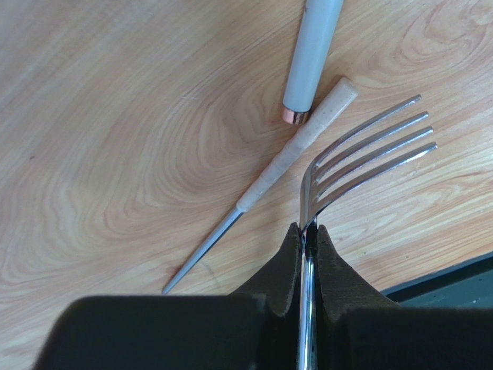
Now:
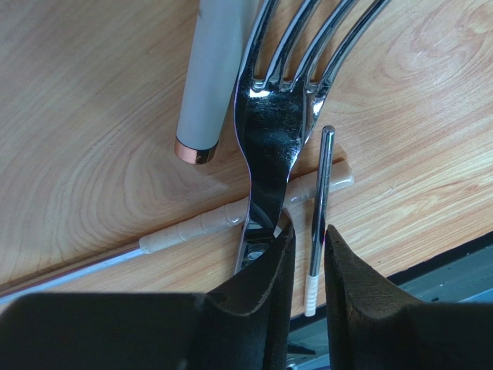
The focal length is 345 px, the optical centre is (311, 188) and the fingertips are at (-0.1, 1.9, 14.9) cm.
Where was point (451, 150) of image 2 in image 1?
[469, 136]
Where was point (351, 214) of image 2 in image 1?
[378, 193]
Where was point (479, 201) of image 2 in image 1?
out of view
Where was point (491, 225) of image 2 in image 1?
out of view
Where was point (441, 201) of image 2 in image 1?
[465, 193]
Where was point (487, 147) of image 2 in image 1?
out of view
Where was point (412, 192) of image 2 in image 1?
[435, 177]
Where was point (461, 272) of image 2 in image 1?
out of view
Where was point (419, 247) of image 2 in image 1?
[447, 246]
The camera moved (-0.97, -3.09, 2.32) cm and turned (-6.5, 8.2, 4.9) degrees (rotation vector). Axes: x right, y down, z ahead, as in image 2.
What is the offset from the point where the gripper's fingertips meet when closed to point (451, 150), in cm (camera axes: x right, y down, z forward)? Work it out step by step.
In image 1: (469, 136)
Lens distortion: small
With the camera's turn undone = (469, 136) rotated by (6.5, -8.2, -4.9) degrees = (409, 88)
Parallax in y = 88 − 150 = -62 px
Pixels from centre = 88 − 188 = -100 px
Depth = (focal length × move down − pixels from centre × move ahead) ÷ parallax = (345 × (-3.09) − (-100) × 2.32) ÷ (-62) = (-1066.05 − (-232)) ÷ (-62) = -834.05 ÷ (-62) = 13.5 cm
Right of the camera = (x − centre x) × depth ÷ focal length = (451 − 311) × 13.5 ÷ 345 = 5.5 cm
Down from the camera = (y − centre y) × depth ÷ focal length = (150 − 188) × 13.5 ÷ 345 = -1.5 cm
Offset = (right, down, depth) − fingertips = (5.5, -1.5, 13.5) − (-0.1, 1.9, 14.9) = (5.6, -3.4, -1.4) cm
Would the fingertips close on that exact spot? no
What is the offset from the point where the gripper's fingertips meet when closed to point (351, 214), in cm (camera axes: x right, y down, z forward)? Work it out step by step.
In image 1: (378, 193)
Lens distortion: small
With the camera's turn undone = (378, 193) rotated by (6.5, -8.2, -4.9) degrees = (327, 150)
Parallax in y = 150 − 214 = -64 px
Pixels from centre = 150 − 188 = -38 px
Depth = (focal length × move down − pixels from centre × move ahead) ÷ parallax = (345 × (-3.09) − (-38) × 2.32) ÷ (-64) = (-1066.05 − (-88.16)) ÷ (-64) = -977.89 ÷ (-64) = 15.3 cm
Right of the camera = (x − centre x) × depth ÷ focal length = (351 − 311) × 15.3 ÷ 345 = 1.8 cm
Down from the camera = (y − centre y) × depth ÷ focal length = (214 − 188) × 15.3 ÷ 345 = 1.2 cm
Offset = (right, down, depth) − fingertips = (1.8, 1.2, 15.3) − (-0.1, 1.9, 14.9) = (1.9, -0.7, 0.4) cm
Would the fingertips close on that exact spot? maybe
